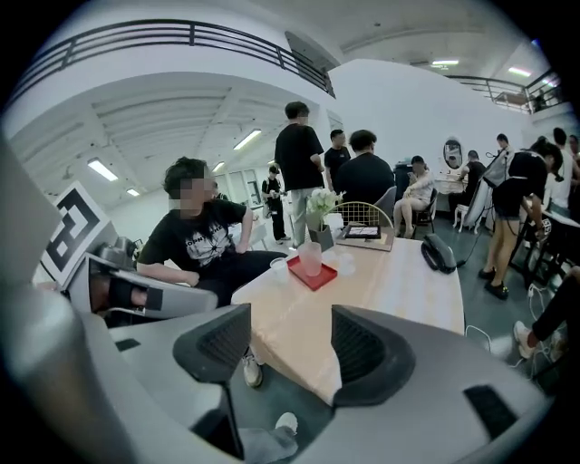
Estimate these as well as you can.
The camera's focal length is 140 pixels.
**In terms of distance to the camera, which is greater: the cup at pixel (310,258) or point (314,159)?**
Point (314,159)

**What's the camera depth reading for point (313,116) in metres?**
Approx. 2.26 m

**Tell me how far into the scene point (238,205) sits, measured from the camera. Use metres.**
Approx. 0.89 m

